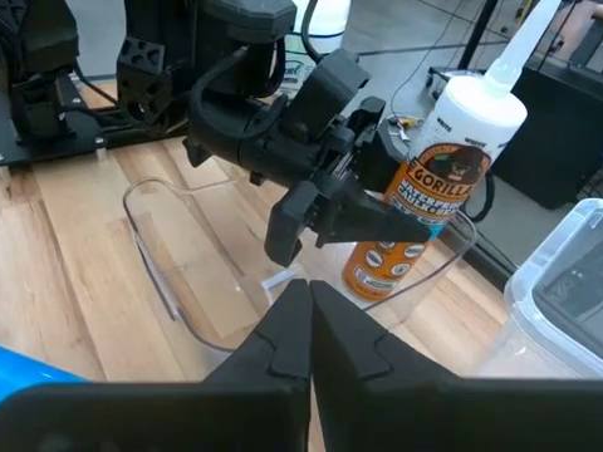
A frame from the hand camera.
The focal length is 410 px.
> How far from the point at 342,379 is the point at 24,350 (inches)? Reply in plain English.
The distance separating the point at 24,350 and the point at 342,379 is roughly 12.8 in.
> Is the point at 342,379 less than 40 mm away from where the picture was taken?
no
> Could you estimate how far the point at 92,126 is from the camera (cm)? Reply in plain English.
The point at 92,126 sits 49.3 cm from the camera.
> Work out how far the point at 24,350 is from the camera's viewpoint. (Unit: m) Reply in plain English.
The point at 24,350 is at a depth of 0.298 m.
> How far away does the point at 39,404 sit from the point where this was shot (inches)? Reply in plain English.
In this image, the depth of the point at 39,404 is roughly 1.3 in.
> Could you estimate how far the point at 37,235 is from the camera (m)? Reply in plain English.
The range from the camera to the point at 37,235 is 0.383 m.
